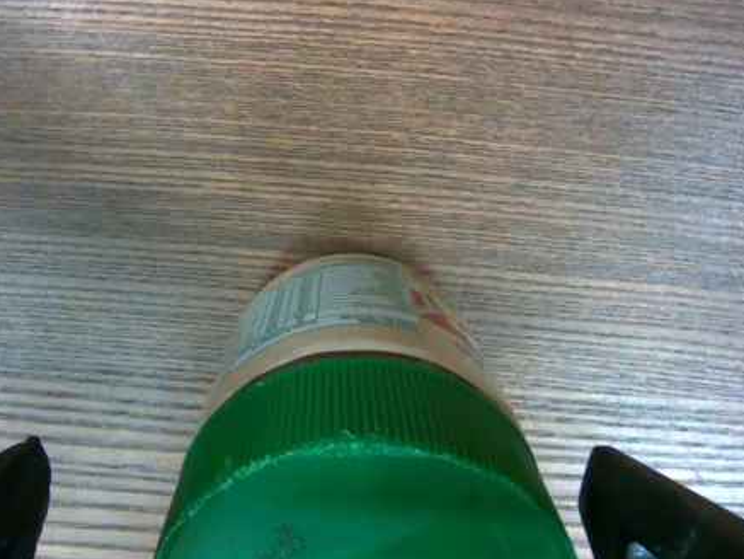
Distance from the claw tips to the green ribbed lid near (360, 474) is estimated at 2.6 centimeters.
